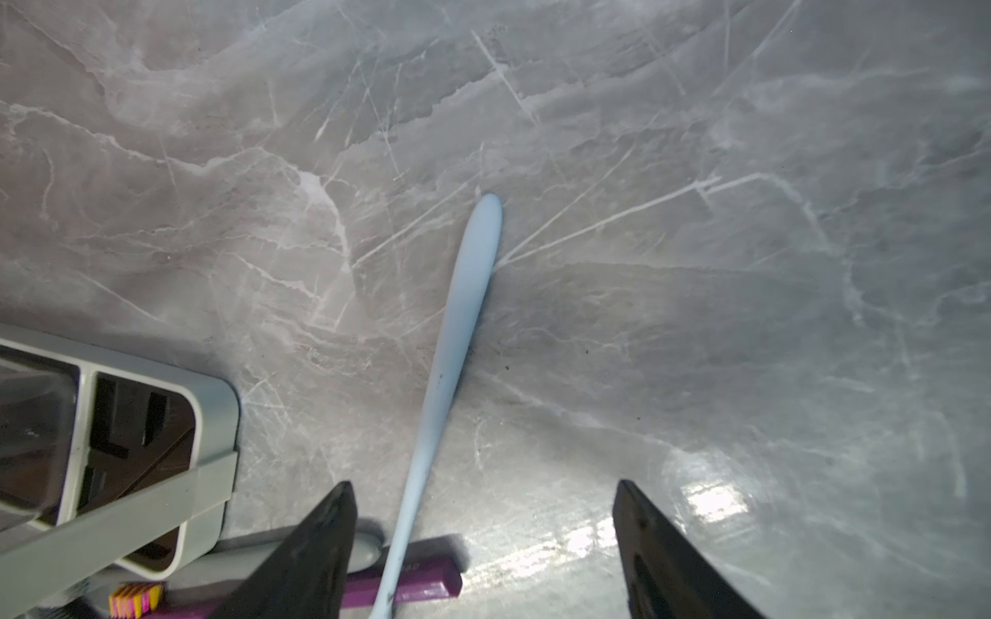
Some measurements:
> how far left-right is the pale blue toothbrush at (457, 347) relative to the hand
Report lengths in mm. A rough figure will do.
Left by 13 mm.
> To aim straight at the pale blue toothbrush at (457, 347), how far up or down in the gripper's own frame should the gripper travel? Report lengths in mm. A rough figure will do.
Up by 4 mm.
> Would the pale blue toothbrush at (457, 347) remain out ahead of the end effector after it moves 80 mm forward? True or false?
False.
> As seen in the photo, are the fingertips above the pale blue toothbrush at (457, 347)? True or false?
False.
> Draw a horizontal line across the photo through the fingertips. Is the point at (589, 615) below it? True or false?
True.
